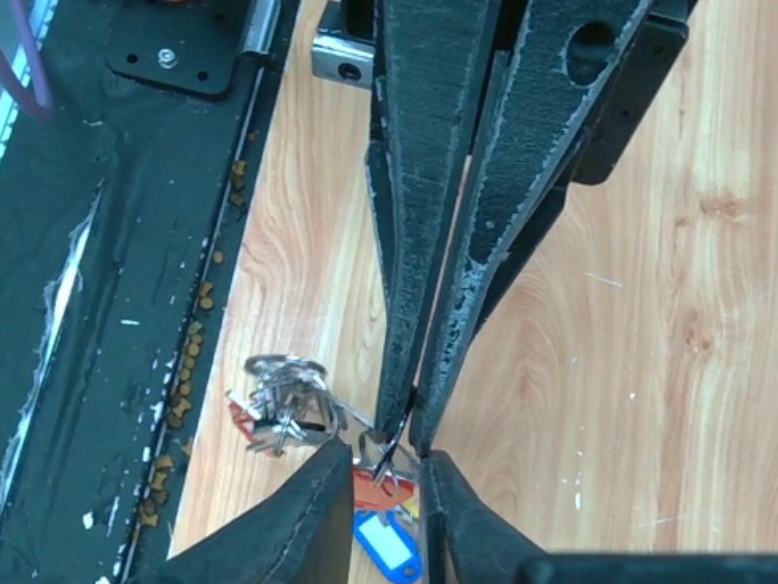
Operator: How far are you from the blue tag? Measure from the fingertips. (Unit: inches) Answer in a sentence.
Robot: The gap between the jaw tips and the blue tag is about 8.3 inches.
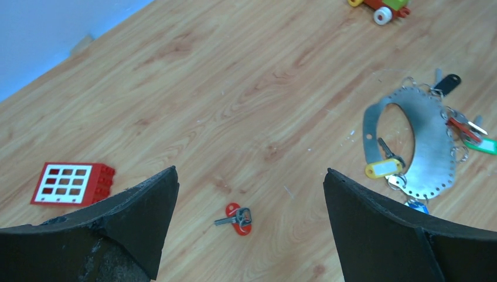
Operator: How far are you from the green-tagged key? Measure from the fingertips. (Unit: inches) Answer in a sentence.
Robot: The gap between the jaw tips and the green-tagged key is about 14.8 inches.
